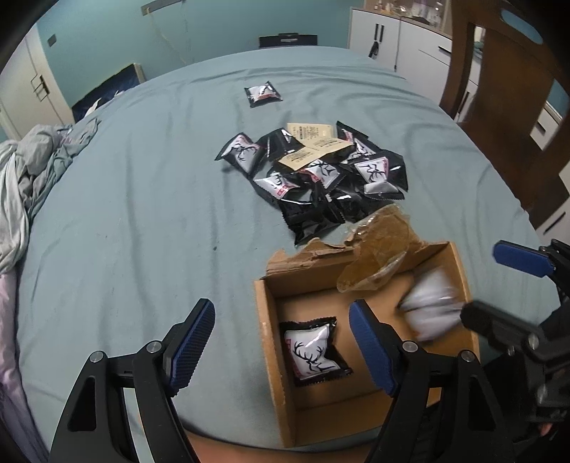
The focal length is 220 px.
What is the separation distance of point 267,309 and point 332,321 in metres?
0.070

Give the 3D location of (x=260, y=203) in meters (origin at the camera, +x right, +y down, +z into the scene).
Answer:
(-0.027, -0.049, 0.268)

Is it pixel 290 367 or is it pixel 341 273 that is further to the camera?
pixel 290 367

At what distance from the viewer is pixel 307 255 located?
0.151 metres

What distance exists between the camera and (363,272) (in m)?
0.161

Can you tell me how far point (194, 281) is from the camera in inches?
8.90

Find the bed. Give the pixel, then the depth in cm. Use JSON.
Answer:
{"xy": [143, 221], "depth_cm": 26.2}

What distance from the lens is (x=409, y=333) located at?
19.5cm

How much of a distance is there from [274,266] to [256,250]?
9.2cm

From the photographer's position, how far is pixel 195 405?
168 mm

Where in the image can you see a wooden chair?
[506,107]

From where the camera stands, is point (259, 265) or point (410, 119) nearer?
point (259, 265)

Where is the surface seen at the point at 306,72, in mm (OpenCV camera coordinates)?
(62, -459, 459)

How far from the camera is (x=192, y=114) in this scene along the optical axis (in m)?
0.380

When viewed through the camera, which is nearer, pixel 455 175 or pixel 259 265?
pixel 259 265

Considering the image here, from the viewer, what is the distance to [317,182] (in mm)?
243

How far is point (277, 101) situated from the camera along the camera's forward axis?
38.1 centimetres

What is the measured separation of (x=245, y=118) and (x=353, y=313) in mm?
377

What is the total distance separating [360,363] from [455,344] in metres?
0.100
